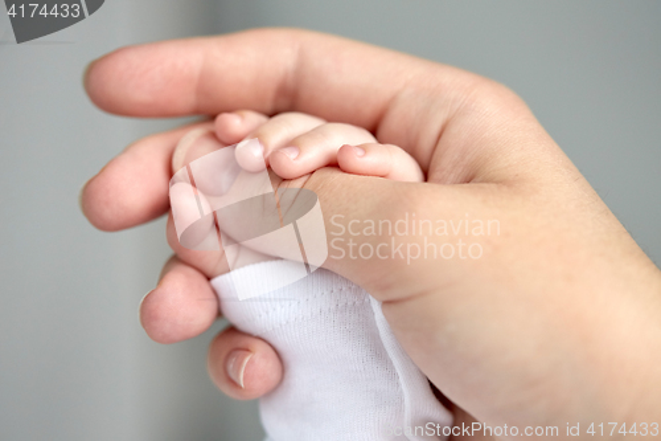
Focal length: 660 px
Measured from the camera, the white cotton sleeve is 159 mm away.
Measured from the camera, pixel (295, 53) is 194 mm away.
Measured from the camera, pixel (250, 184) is 155 mm away.
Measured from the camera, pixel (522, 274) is 122 mm away.
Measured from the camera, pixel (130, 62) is 182 mm away.
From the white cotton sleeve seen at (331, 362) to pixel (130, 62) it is 97 mm.
